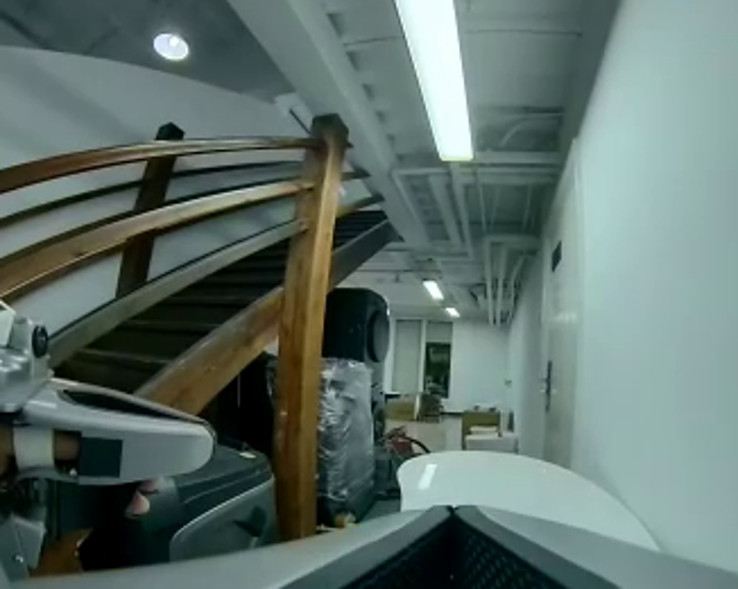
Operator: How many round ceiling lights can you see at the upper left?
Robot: Just one
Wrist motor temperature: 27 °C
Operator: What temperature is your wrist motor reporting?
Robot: 27 °C
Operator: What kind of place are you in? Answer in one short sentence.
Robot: You are indoors, in a white-walled room with exposed pipes on the ceiling.
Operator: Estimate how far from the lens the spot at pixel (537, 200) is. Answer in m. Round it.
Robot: 2.3 m
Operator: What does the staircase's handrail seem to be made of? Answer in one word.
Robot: Wood
